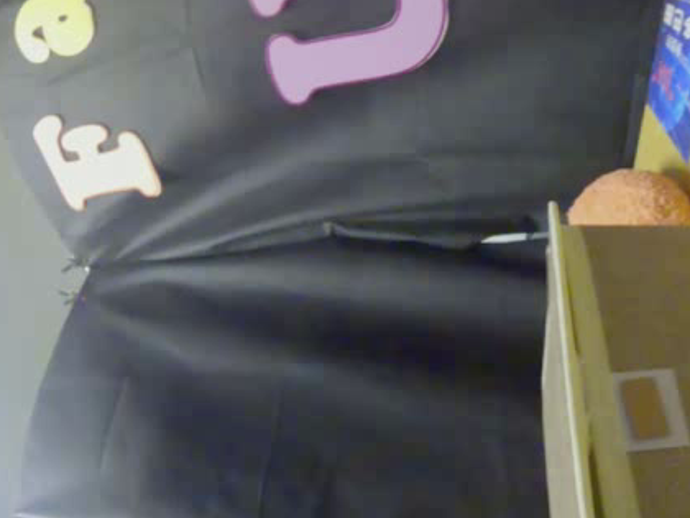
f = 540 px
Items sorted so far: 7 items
distance from camera to point 603,306 in centimetres? Say it as you would aloud.
Twenty-one centimetres
I'd like to know the distance between the black cloth wall at 291,416 and the orange ball at 633,198. In centimetres, please. Say it as you would aloud.
Sixty-three centimetres
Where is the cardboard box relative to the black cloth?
The cardboard box is to the right of most of the black cloth.
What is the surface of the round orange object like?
Rough and bumpy
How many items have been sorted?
7 items have been sorted so far.
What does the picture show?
A black cloth with colorful letter shapes on it, beside a cardboard box and a round orange object.
How far into the scene is the orange ball at 633,198, counting from the camera in centimetres? Say it as you would aloud.
Forty-eight centimetres
